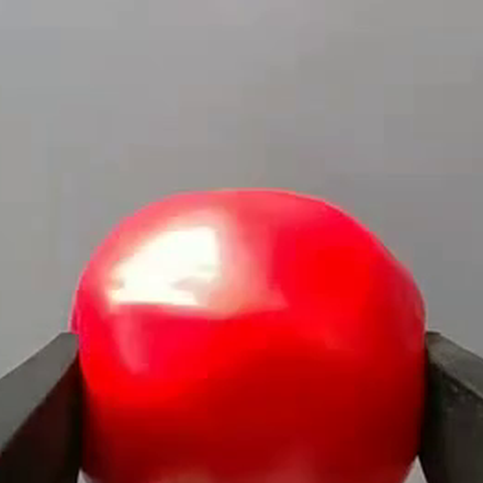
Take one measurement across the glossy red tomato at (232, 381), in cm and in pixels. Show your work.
Physical size: about 5.1 cm
Opposite edges: (85, 381), (421, 381)
Size in pixels = 421 - 85 = 336 px
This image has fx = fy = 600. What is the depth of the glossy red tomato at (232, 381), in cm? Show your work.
Distance = focal length * physical size / size in pixels = 600 * 5.1 / 336 = 9.1 cm
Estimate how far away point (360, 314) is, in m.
0.086
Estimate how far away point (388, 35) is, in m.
0.219
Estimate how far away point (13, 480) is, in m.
0.068
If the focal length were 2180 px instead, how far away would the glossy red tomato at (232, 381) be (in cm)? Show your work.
Distance = focal length * physical size / size in pixels = 2180 * 5.1 / 336 = 33.1 cm
